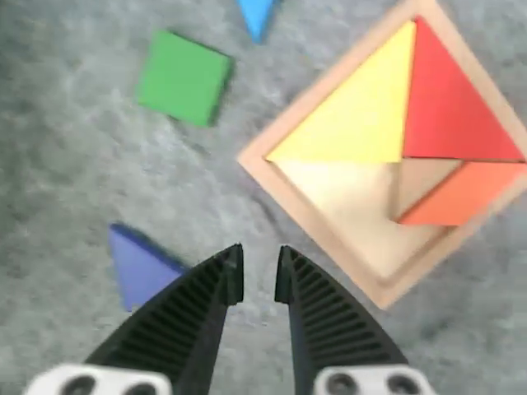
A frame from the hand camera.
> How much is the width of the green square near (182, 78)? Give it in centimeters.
3.9 cm.
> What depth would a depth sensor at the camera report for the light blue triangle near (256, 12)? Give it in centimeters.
17.6 cm.
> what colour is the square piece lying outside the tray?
the square piece is green.
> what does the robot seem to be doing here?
putting a shape puzzle together
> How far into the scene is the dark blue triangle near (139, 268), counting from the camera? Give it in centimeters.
19.4 cm.
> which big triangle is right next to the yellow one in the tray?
the red triangle
